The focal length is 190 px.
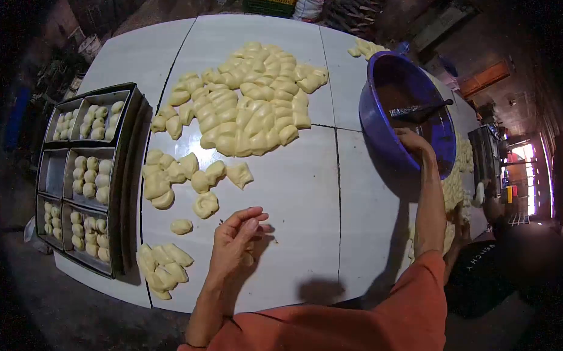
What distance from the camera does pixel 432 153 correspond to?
323mm

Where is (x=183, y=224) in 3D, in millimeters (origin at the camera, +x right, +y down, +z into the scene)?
(-213, 105, 354)

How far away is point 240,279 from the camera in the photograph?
14.15 inches

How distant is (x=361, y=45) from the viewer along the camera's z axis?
587 mm

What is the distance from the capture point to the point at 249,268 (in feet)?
1.233

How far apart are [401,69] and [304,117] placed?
486 mm

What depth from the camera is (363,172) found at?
483mm

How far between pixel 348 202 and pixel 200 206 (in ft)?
1.171

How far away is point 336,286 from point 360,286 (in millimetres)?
83

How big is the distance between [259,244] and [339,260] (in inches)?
8.33

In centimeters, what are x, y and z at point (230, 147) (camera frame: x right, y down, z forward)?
(-11.6, -6.5, 41.2)

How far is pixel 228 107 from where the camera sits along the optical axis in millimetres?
425

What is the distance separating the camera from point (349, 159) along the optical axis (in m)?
0.487

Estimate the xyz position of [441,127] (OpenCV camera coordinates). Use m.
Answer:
(0.587, -0.178, 0.477)

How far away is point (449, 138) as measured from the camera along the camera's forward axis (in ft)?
1.467

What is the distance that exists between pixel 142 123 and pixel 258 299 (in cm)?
51.8

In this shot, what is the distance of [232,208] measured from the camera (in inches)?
18.84

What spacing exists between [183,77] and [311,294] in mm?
679
